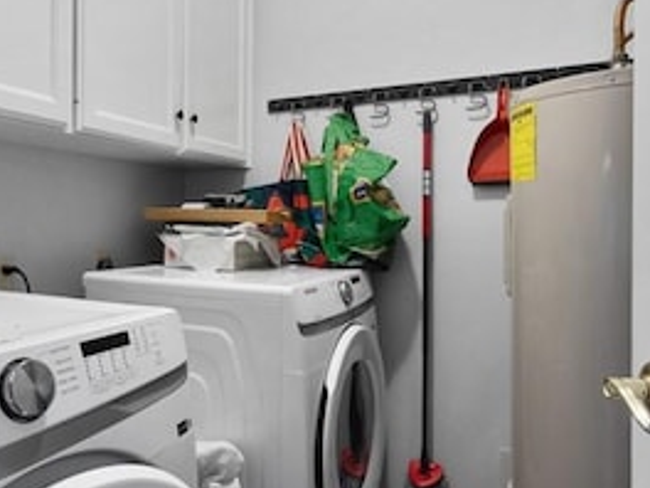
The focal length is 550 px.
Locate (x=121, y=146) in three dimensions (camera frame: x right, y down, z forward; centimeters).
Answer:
(-64, -30, 162)

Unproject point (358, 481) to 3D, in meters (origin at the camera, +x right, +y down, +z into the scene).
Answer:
(0.07, 0.70, 1.68)

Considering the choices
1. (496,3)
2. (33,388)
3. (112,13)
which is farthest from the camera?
(496,3)

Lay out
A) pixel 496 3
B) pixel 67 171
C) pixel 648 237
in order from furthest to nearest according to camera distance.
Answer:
pixel 496 3
pixel 67 171
pixel 648 237

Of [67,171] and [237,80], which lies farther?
[237,80]

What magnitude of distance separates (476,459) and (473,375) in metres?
0.29

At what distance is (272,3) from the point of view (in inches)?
88.8

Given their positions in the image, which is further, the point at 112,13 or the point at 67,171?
the point at 67,171

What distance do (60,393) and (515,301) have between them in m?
1.22

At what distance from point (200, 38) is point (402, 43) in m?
0.75

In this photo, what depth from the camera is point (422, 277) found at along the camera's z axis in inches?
82.4

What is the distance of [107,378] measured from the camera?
69 cm

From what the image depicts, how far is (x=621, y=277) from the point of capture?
133 cm

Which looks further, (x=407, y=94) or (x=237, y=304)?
(x=407, y=94)

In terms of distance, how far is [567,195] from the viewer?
137 cm

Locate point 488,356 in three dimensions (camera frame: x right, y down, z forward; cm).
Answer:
(53, 38, 204)

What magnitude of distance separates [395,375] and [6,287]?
4.55ft

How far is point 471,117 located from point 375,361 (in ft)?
3.01

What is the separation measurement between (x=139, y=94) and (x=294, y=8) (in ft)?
3.12

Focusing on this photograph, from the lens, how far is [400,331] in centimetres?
213

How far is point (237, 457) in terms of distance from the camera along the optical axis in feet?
4.26

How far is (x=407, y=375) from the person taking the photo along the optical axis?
2.12 meters

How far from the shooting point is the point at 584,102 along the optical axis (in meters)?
1.34
